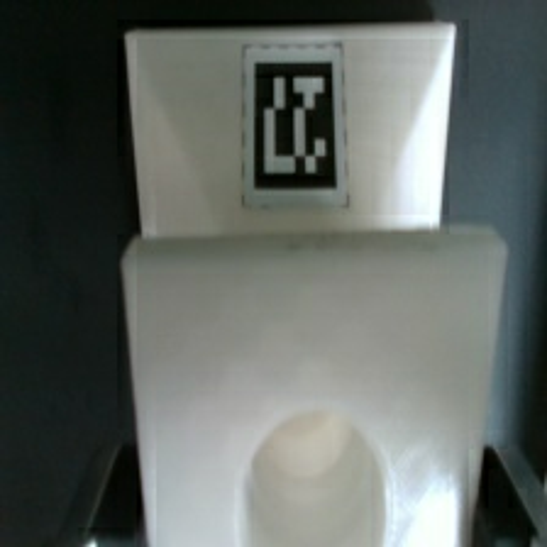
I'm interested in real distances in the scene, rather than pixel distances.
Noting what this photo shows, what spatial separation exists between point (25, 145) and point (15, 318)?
0.108 ft

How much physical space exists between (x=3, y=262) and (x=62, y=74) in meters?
0.040

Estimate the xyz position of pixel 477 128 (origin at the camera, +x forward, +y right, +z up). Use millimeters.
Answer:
(119, 61, 24)

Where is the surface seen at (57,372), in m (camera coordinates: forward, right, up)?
(0.128, -0.073, -0.019)

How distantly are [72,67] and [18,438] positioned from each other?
0.248ft

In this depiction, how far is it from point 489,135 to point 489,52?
0.014 meters

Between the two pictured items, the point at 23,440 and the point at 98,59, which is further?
the point at 23,440

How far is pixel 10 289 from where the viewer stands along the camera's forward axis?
4.80 inches

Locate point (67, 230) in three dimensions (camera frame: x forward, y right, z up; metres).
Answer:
(0.119, -0.065, 0.007)

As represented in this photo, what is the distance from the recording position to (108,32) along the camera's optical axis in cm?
10.8

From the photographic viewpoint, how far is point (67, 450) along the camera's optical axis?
0.134 meters

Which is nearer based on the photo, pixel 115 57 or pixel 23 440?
pixel 115 57

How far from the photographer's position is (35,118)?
112 mm

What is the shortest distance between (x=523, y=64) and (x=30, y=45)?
143 mm

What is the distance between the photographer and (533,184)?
12.3 cm

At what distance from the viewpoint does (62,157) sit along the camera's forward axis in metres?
0.115

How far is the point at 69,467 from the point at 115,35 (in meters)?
0.085

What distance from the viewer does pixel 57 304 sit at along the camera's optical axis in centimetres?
12.4

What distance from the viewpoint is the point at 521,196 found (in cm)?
12.4

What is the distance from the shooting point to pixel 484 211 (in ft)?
0.407
